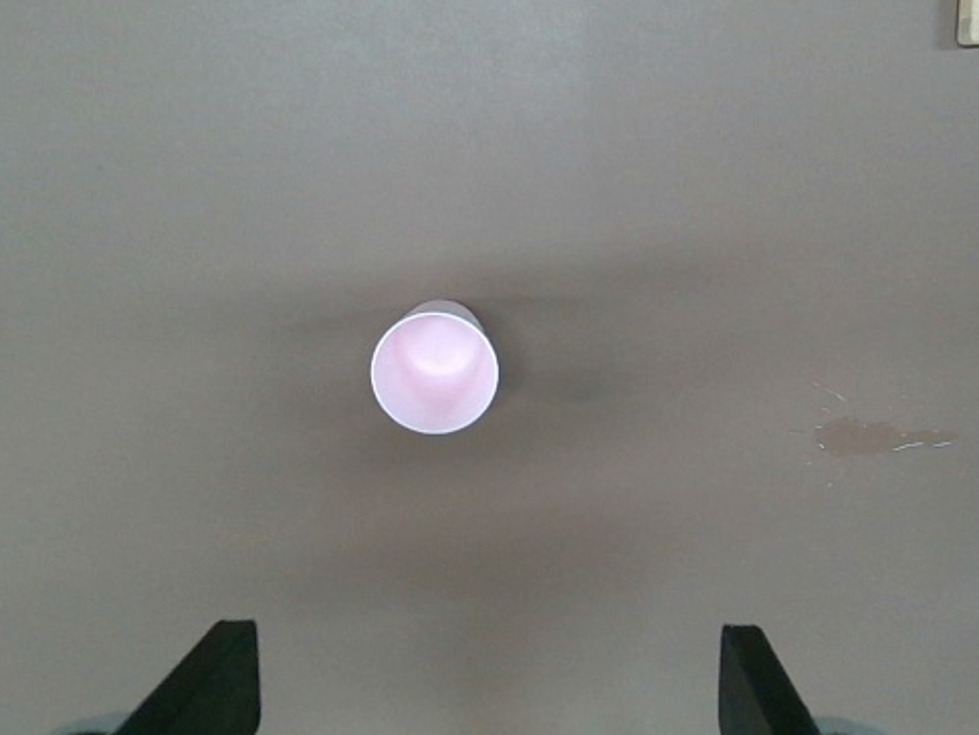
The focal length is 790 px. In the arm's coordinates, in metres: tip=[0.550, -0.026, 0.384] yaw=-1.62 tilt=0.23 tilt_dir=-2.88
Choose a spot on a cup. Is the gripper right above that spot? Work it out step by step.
Cup: pixel (437, 372)
Going straight down, the gripper lands at: (487, 266)
Offset right in the picture ≈ -0.038 m
Offset up in the picture ≈ -0.071 m
Picture right, in the arm's axes = (cos(yaw), sin(yaw)) = (cos(-1.62), sin(-1.62)) = (-0.049, -0.999)
Picture up, in the arm's axes = (-sin(yaw), cos(yaw)) = (0.999, -0.049)
Move = offset right · picture right + offset up · picture up = -0.038 · (-0.049, -0.999) + (-0.071) · (0.999, -0.049) = (-0.069, 0.041) m
Target = tip + move = (0.550, -0.026) + (-0.069, 0.041) = (0.481, 0.015) m
Distance to move = √((-0.069)² + 0.041²) = 0.080 m
Lined up (within 0.02 m)? 0.080 ≥ 0.02, so no
